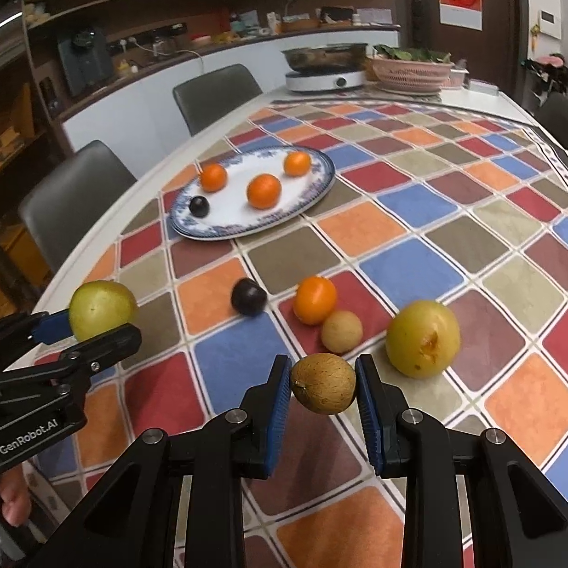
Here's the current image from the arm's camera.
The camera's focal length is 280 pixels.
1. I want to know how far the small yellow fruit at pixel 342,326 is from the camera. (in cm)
I'd say 17.7 cm.
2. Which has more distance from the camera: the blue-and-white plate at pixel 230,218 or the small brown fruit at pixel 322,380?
The blue-and-white plate is the more distant one.
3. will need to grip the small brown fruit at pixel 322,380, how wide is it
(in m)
Somewhere near 0.025 m.
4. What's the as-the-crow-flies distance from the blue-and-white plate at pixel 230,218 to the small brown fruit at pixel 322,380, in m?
~0.252 m
